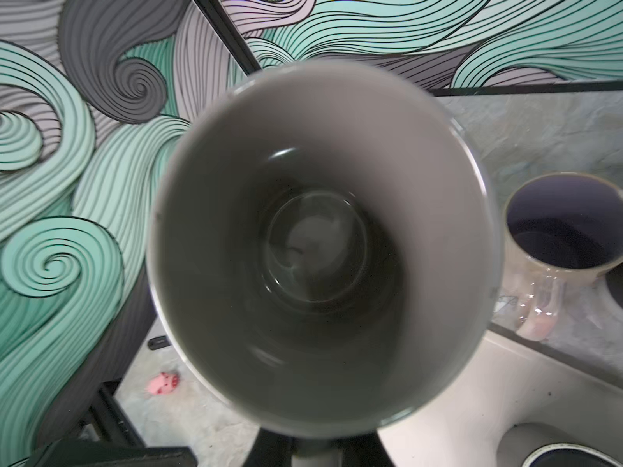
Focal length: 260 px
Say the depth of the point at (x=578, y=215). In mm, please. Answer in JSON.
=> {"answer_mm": 242}
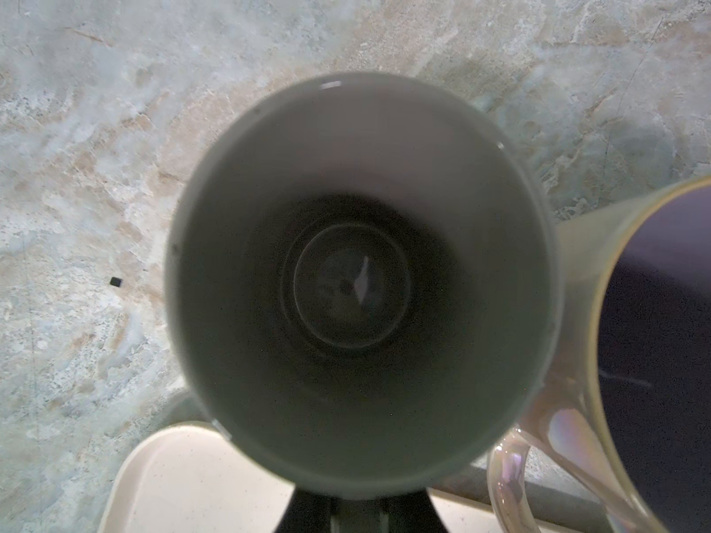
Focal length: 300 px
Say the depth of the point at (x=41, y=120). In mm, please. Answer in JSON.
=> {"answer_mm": 174}
